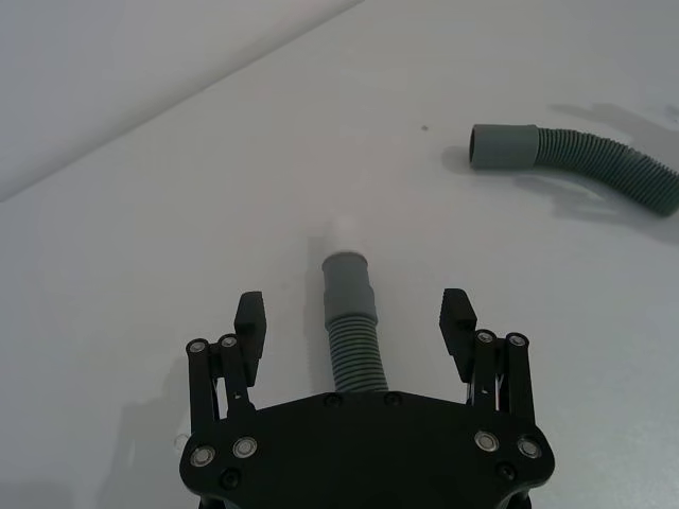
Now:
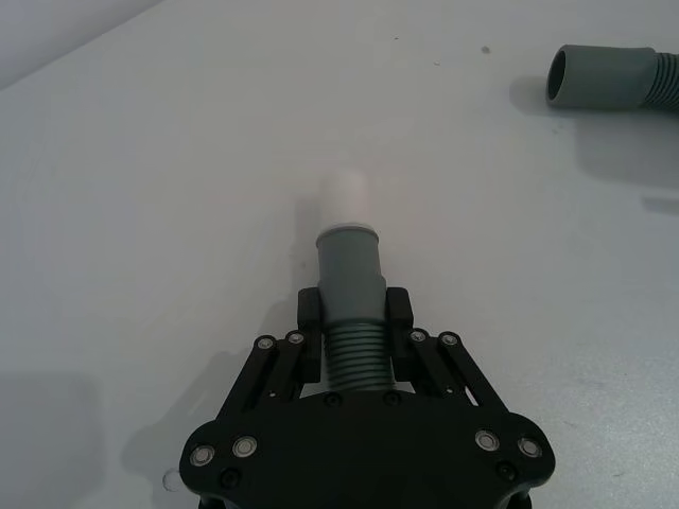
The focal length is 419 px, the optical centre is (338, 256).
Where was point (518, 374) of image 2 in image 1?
[433, 362]
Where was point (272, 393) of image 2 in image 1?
on the gripper
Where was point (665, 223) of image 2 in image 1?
[553, 250]
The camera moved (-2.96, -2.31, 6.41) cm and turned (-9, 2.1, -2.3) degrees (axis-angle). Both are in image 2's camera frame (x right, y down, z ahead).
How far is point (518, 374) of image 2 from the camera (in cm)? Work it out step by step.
In image 1: (433, 362)
Lens distortion: small
With the camera's turn undone = (433, 362) rotated by (9, -2.1, 2.3) degrees = (412, 297)
Parallax in x = 412 - 518 = -106 px
Pixels from centre = 412 - 338 = 74 px
Depth = (focal length * move right - pixels from centre * move ahead) / parallax = (419 * (-2.96) - 74 * 6.41) / (-106) = (-1240.24 - 474.34) / (-106) = -1714.58 / (-106) = 16.2 cm
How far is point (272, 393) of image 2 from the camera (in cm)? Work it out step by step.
In image 1: it moves with the camera, so can't triangulate
Depth: about 12.5 cm
